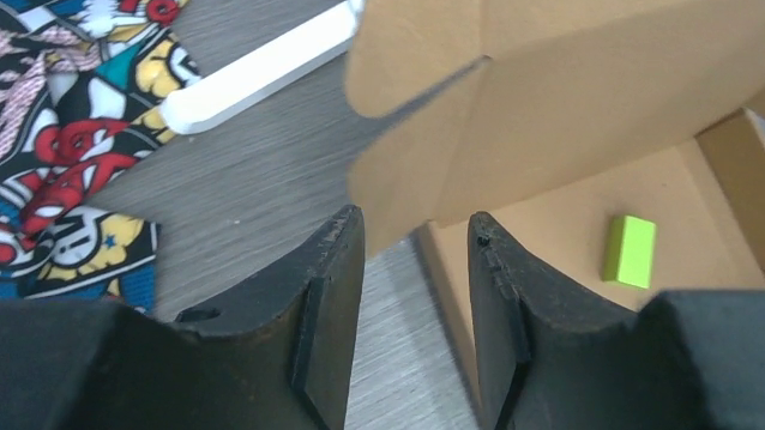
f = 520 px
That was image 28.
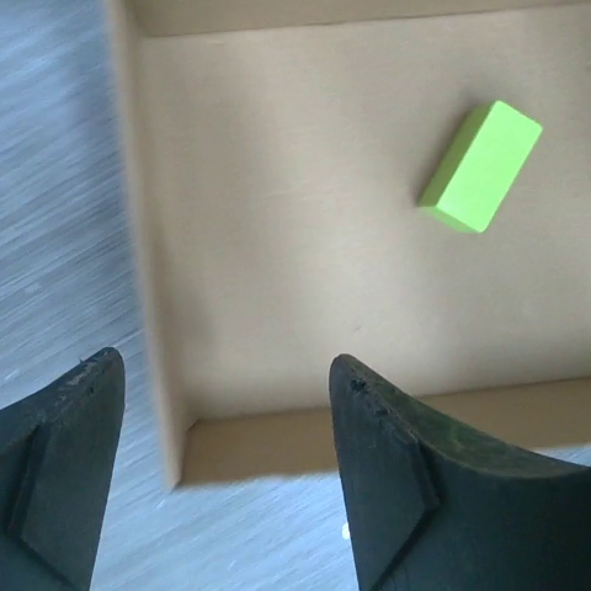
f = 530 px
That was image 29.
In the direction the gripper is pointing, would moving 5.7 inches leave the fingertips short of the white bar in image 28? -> yes
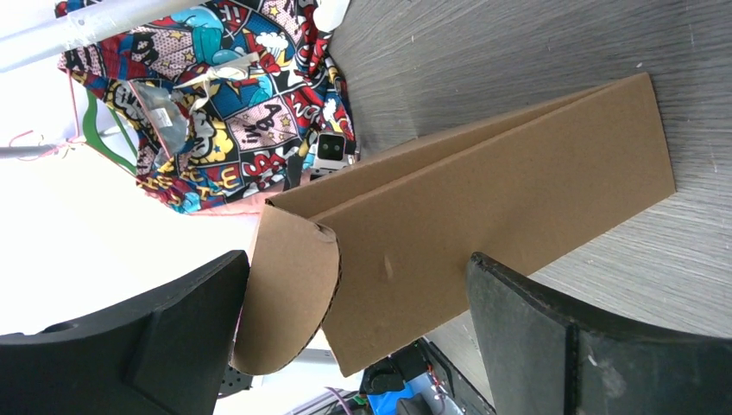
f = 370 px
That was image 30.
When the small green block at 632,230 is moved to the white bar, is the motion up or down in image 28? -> up
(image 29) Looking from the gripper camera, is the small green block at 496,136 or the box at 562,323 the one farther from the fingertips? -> box
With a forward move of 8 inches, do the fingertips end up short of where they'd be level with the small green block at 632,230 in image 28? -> no
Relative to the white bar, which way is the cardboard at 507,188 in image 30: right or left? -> right
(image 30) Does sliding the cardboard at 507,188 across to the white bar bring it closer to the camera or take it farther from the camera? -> farther
